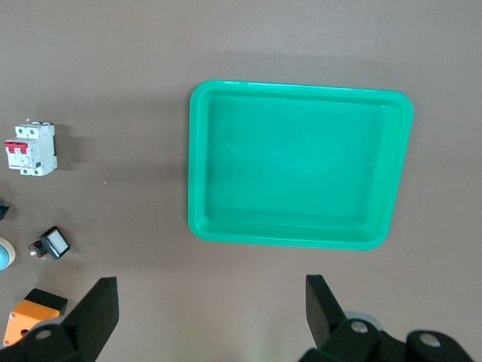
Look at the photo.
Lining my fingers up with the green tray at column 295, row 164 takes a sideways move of twelve centimetres to the right.
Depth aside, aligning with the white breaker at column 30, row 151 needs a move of twenty-eight centimetres to the left and four centimetres up.
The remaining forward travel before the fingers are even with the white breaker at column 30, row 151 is thirty-one centimetres.
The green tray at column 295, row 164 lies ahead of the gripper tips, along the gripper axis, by thirty-six centimetres.
